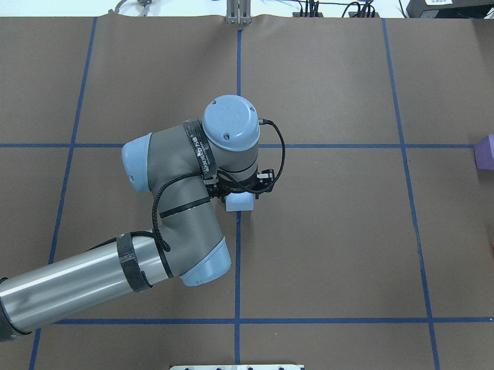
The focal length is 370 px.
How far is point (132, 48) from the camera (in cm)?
99.9
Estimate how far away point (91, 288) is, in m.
0.475
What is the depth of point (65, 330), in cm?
74.7
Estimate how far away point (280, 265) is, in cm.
79.8
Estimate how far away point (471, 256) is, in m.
0.813
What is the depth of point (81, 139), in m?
0.898
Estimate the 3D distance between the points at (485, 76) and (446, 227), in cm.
45.4
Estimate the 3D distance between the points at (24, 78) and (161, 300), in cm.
68.5
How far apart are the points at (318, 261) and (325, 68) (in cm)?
51.2
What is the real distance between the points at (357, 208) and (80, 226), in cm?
62.4
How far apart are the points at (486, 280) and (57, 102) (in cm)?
108.3
